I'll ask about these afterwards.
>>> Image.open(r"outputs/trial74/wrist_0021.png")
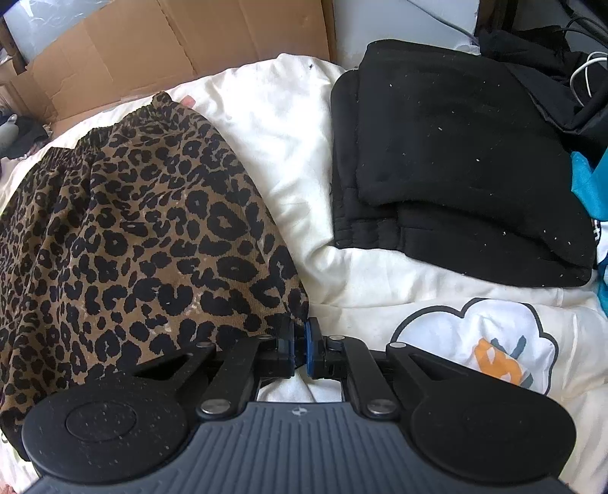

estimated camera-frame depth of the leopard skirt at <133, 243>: 0.220m.
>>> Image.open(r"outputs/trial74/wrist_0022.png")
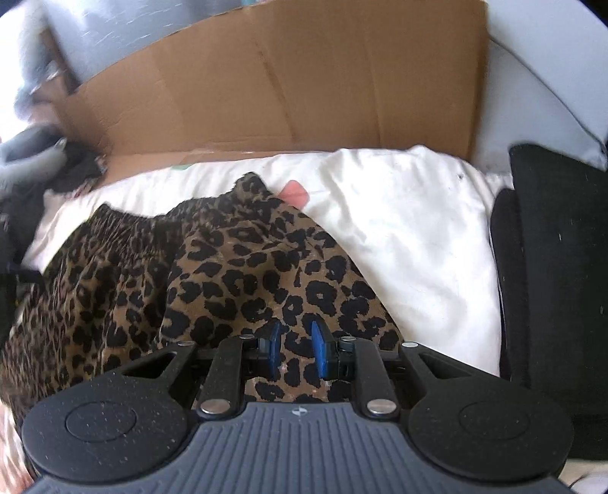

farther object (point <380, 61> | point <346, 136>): Point <346, 136>.
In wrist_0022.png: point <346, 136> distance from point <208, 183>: 0.191m.
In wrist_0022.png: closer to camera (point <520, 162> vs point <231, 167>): Point <520, 162>.
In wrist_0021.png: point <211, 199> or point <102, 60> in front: Point <211, 199>.
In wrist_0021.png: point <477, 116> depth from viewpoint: 0.211m.
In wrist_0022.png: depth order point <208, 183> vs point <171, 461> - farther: Point <208, 183>.
